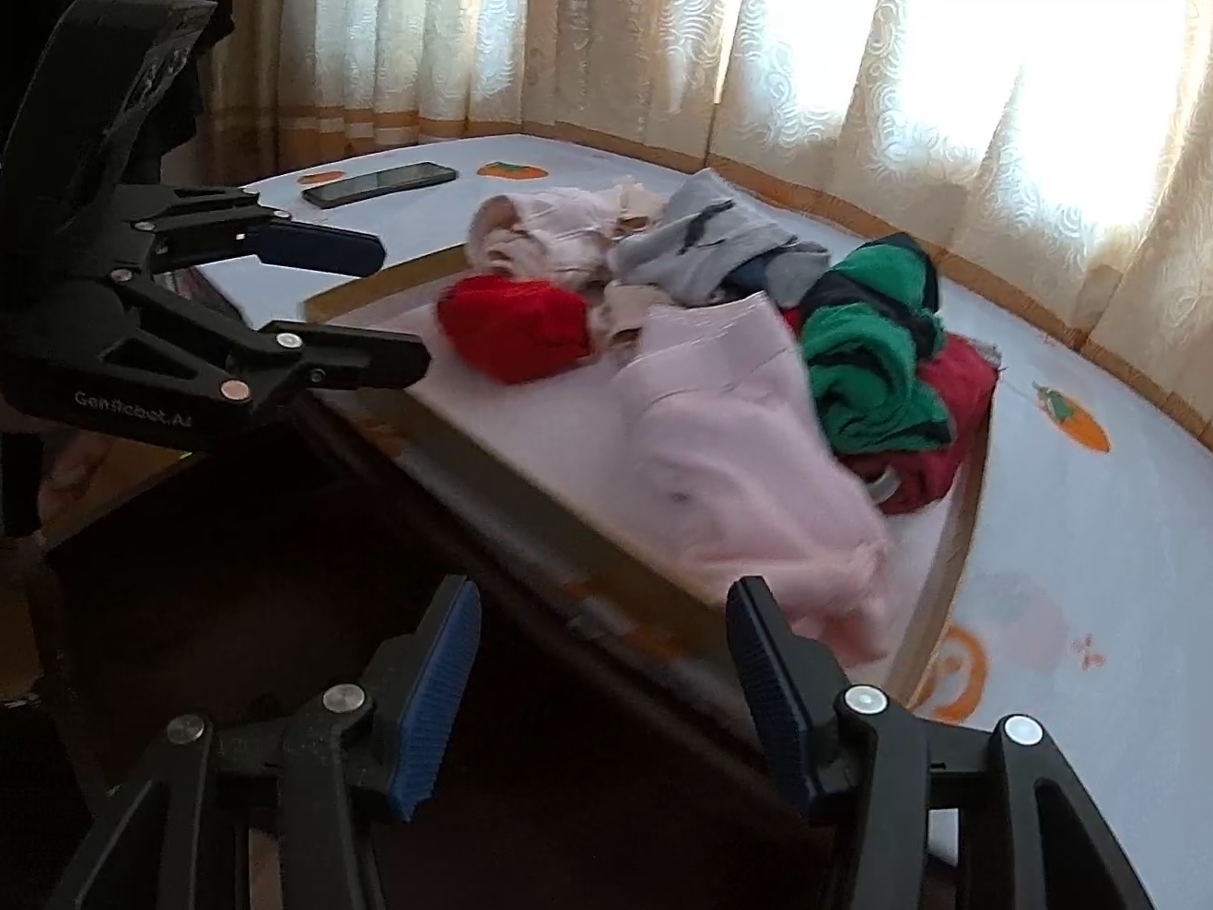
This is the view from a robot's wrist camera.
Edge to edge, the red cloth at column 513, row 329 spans 69 mm.
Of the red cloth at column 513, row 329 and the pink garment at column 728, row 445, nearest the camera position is the pink garment.
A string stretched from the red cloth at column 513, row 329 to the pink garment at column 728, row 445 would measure 120 mm.
